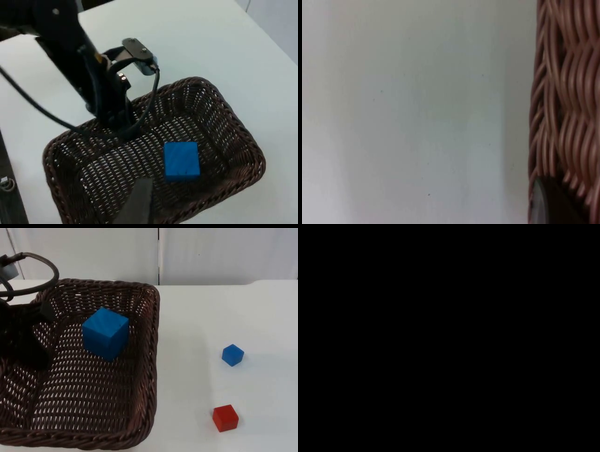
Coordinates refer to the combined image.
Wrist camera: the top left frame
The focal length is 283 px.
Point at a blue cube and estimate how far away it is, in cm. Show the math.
Location: (181, 161)
Edges: (163, 162), (198, 160)
Size in pixels = √((198 − 163)² + (162 − 160)²) = 35 px
True size ≈ 5.5 cm
Distance = focal length × true size / size in pixels = 283 × 5.5 / 35 = 44.5 cm
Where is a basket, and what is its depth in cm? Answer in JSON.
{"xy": [254, 156], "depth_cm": 44.1}
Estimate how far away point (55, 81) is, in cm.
68.9
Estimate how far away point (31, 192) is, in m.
0.563
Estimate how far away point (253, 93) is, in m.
0.677
